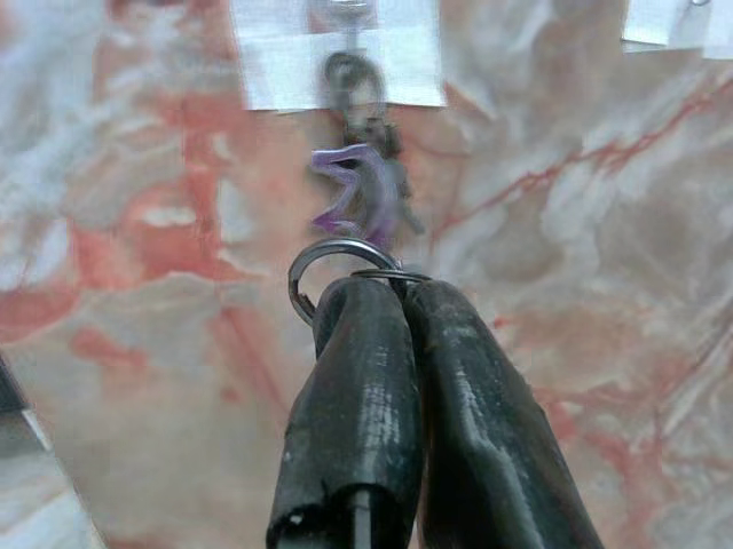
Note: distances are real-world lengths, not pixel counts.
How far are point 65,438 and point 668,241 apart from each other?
0.409 meters

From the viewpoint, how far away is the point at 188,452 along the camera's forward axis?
0.288 meters

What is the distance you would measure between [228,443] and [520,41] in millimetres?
289

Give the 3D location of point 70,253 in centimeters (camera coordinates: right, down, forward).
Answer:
(-14.0, -0.8, 21.9)

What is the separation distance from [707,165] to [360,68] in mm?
253

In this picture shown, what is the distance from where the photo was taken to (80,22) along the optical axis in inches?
7.28

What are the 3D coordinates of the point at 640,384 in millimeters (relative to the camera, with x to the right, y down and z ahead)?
(232, 96, 380)

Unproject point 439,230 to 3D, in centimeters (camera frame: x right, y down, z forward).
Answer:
(4.4, -2.3, 26.5)

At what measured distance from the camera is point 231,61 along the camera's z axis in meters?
0.203

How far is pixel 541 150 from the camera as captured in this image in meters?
0.264

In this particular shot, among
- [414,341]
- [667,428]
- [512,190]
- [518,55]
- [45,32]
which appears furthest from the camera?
[667,428]

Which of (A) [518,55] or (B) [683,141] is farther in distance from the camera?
(B) [683,141]

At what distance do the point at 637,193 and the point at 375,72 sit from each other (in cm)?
19.7

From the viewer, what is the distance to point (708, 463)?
467mm

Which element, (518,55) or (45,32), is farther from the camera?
(518,55)

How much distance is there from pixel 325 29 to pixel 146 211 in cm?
12.0

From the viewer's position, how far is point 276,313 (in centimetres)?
26.2

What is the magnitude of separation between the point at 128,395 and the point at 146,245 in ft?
0.306

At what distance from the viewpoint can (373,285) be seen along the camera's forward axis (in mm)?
84

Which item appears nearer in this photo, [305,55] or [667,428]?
[305,55]

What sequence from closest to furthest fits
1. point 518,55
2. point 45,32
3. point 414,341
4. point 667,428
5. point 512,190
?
point 414,341 → point 45,32 → point 518,55 → point 512,190 → point 667,428

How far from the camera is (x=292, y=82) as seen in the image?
0.212 metres

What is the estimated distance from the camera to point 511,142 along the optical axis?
25.6 cm
